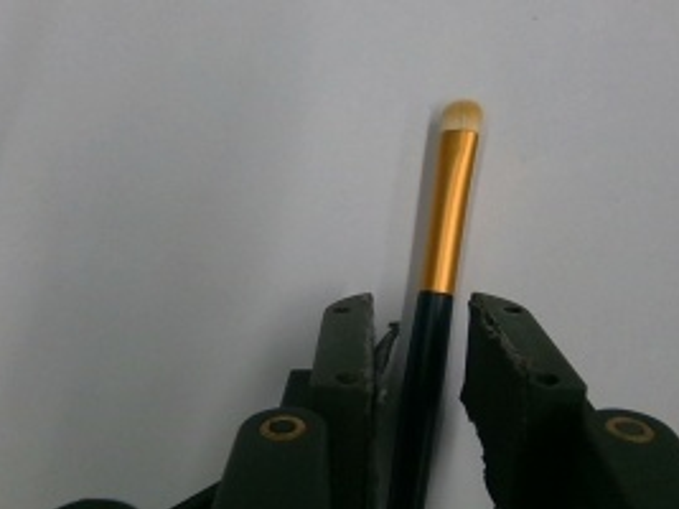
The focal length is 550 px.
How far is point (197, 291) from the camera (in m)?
0.118
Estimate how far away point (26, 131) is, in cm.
11.9
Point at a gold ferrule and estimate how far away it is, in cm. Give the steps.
Pixel: (459, 141)
Opposite edges: (438, 290), (460, 131)
Size in the image = √((460 − 438)² + (290 − 131)²) = 161 px
Actual size ≈ 3.6 cm
Depth = focal length × actual size ÷ size in the image = 550 × 3.6 ÷ 161 = 12.3 cm
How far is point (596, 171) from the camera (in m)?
0.129
